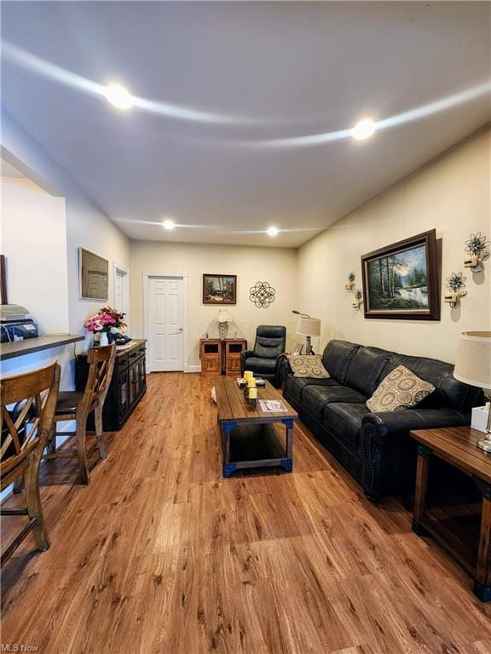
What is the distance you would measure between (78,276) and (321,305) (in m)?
3.70

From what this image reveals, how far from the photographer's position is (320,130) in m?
1.95

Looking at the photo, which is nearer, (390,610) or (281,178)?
(390,610)

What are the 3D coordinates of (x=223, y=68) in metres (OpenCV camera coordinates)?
(-0.12, -1.46, 1.44)

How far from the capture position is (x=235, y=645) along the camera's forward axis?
1.04 m

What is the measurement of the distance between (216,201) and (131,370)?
2.46m

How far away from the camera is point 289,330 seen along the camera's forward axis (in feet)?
19.2

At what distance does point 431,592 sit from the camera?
4.09 feet

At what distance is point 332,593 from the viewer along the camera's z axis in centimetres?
123

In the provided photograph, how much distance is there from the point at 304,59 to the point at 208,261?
13.6 feet

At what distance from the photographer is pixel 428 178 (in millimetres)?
2408

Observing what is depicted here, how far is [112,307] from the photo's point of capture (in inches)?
155

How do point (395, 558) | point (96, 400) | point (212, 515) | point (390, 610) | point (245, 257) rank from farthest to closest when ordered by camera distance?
1. point (245, 257)
2. point (96, 400)
3. point (212, 515)
4. point (395, 558)
5. point (390, 610)

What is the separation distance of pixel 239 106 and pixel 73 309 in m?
2.46

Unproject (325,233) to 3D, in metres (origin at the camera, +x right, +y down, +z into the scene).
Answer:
(1.38, -1.62, 4.41)

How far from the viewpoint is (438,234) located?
2328mm

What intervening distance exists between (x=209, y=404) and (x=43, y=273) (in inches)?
98.4

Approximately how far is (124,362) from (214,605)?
241 centimetres

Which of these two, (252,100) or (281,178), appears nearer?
(252,100)

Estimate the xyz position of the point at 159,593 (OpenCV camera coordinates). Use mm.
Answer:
(-413, 1288, 1228)

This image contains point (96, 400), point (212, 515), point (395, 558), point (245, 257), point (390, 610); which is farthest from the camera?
point (245, 257)

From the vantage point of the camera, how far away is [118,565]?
135 cm

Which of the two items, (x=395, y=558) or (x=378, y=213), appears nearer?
(x=395, y=558)
